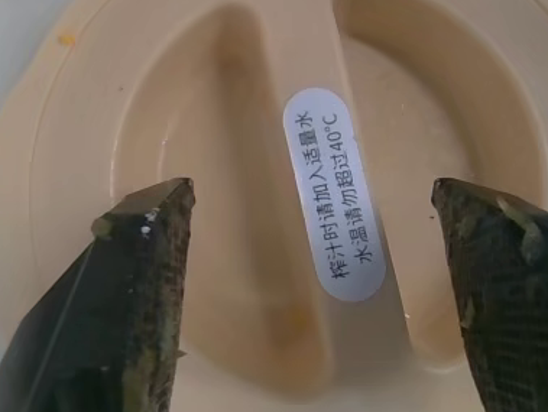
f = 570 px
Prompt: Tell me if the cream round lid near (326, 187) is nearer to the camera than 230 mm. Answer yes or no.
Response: yes

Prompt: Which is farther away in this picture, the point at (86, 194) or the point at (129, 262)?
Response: point at (86, 194)

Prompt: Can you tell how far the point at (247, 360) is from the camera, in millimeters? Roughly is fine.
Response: 113

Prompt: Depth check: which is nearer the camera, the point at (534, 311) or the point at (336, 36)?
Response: point at (534, 311)

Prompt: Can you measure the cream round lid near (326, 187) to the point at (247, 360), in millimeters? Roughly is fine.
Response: 38

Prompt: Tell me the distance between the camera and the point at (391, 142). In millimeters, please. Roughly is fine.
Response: 123

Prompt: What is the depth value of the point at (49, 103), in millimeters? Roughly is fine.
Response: 109

